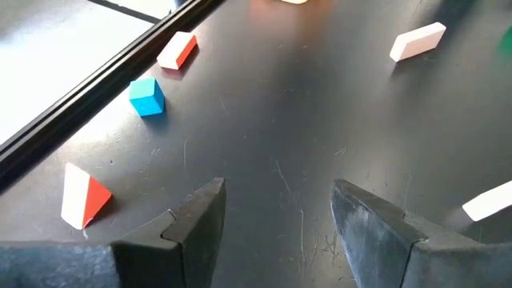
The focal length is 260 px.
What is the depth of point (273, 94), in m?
0.315
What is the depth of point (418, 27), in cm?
36.2
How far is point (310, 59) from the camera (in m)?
0.343
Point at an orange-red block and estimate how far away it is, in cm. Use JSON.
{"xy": [174, 53], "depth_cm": 34.6}
